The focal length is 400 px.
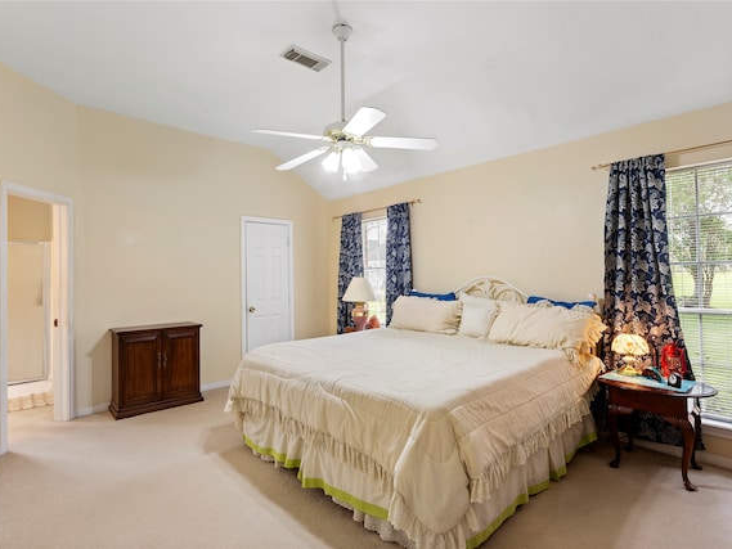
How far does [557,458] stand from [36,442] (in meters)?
4.05

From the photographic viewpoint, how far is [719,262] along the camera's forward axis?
2745mm

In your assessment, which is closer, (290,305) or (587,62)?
(587,62)

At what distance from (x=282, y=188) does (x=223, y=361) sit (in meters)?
2.41

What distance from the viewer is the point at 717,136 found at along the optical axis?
269 cm

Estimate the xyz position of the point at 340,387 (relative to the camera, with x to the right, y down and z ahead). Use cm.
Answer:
(-14, 65, 228)

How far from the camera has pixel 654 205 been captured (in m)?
2.88

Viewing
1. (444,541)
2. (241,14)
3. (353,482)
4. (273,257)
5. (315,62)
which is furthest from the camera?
(273,257)

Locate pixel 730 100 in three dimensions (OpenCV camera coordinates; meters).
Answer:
(2.52, -1.20, 2.63)

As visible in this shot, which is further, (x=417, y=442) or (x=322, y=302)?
(x=322, y=302)

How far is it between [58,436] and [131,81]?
314 cm

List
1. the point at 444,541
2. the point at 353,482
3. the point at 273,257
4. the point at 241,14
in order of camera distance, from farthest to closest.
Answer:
the point at 273,257, the point at 241,14, the point at 353,482, the point at 444,541

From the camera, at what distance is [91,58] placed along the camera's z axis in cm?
323

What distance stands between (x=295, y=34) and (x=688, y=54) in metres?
2.66

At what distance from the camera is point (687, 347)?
289 centimetres

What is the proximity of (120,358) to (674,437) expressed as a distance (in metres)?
4.78

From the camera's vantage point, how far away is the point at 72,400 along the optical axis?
392cm

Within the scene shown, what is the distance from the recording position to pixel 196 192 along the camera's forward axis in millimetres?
4787

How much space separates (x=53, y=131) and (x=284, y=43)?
7.90 feet

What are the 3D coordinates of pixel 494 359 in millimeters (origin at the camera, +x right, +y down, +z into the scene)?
(896, 589, 2714)

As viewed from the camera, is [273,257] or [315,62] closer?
[315,62]

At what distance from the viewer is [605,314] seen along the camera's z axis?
3.14 metres

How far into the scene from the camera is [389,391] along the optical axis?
2098mm
